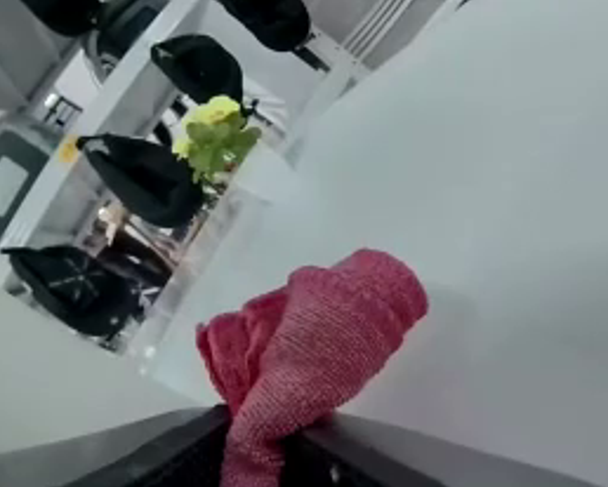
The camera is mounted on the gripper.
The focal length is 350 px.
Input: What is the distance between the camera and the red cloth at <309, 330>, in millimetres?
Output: roughly 97 mm
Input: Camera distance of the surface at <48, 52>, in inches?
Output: roughly 38.4 in
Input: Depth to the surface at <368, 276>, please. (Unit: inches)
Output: roughly 4.2 in
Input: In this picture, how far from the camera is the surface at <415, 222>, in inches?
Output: roughly 7.7 in
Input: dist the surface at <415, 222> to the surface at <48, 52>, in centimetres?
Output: roughly 140.3 cm
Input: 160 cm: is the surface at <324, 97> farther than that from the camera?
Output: no
